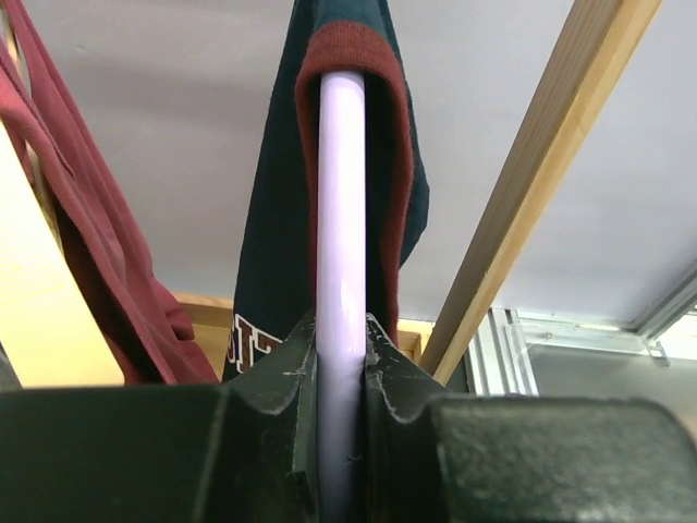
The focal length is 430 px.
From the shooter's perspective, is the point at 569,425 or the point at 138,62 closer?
the point at 569,425

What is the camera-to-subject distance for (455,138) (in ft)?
1.511

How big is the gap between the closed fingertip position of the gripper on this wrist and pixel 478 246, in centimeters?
18.8

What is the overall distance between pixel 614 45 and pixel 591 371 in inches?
21.95

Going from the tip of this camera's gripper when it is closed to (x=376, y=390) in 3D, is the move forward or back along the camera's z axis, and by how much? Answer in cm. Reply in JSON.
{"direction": "back", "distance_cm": 6.6}

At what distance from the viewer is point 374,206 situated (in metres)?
0.155

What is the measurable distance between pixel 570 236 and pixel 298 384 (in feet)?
1.861

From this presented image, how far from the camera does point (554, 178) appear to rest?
229 mm

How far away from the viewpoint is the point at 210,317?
22.61 inches

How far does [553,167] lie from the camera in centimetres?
22.4

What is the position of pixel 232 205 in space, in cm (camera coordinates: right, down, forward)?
(-14.9, -7.6, 53.7)

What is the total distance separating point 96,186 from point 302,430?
1.117ft

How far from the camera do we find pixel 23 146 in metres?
0.138

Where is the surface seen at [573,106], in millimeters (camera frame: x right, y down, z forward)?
(107, -76, 202)

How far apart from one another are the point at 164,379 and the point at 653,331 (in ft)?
2.313

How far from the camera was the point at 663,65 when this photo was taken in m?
0.398

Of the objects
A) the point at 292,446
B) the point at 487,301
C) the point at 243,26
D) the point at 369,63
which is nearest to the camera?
the point at 292,446

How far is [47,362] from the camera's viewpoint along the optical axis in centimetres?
12.6

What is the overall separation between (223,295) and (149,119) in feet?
0.956

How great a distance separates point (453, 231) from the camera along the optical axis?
0.561 meters

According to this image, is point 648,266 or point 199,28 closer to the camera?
point 199,28

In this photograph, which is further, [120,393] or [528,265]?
[528,265]

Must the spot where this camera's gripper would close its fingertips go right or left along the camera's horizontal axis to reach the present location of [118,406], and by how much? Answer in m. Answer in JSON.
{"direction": "left", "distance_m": 0.016}

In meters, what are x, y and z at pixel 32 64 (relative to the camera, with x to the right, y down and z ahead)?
(-0.206, -0.130, 0.272)

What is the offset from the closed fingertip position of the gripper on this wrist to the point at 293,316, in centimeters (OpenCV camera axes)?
(-2.6, 0.6, 6.3)

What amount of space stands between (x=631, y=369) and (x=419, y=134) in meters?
0.482

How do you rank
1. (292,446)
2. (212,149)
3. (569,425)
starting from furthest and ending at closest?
(212,149)
(292,446)
(569,425)
